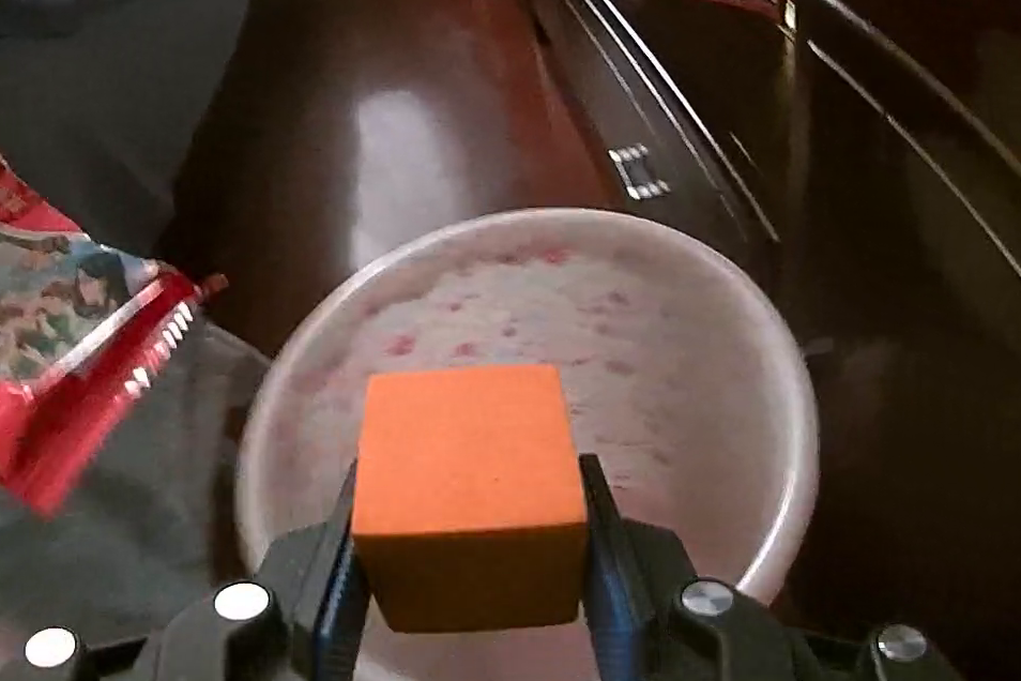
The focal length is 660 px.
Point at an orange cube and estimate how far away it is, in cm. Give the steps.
Position in the image: (467, 508)
Edges: (354, 508), (582, 490)
Apparent size = √((582 − 354)² + (508 − 490)²) = 229 px
Real size ≈ 3.4 cm
Distance = focal length × real size / apparent size = 660 × 3.4 / 229 = 9.8 cm
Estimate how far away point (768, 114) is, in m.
0.415
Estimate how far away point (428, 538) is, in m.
0.090
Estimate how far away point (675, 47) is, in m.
0.495
